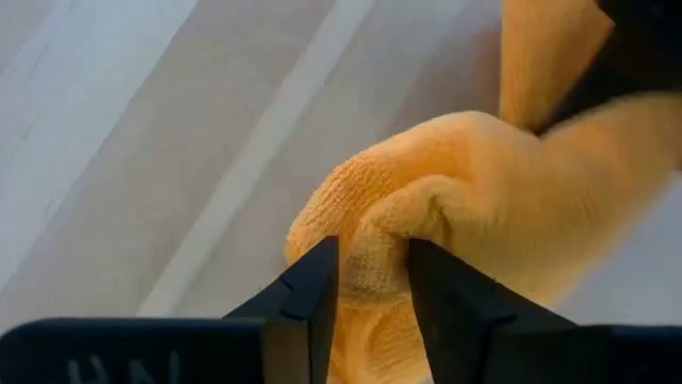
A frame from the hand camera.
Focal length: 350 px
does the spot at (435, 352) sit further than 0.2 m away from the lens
no
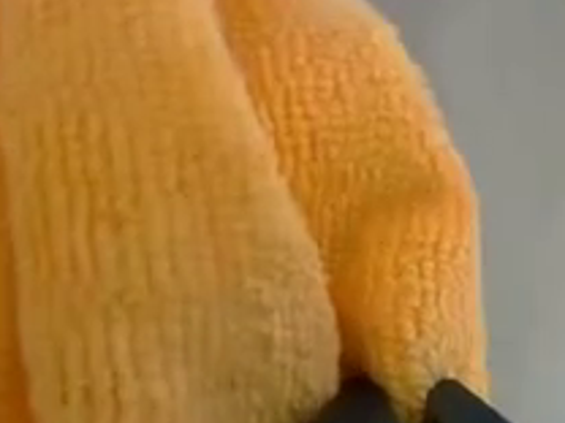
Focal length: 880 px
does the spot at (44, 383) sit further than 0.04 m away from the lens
yes
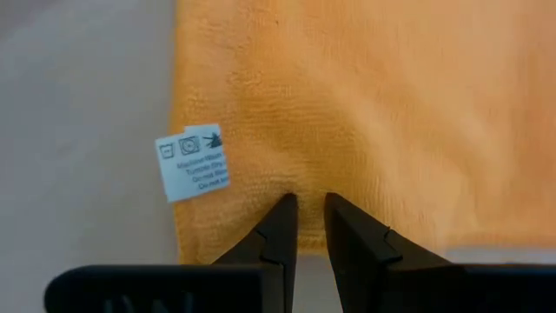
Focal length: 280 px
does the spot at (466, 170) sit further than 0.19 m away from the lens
no
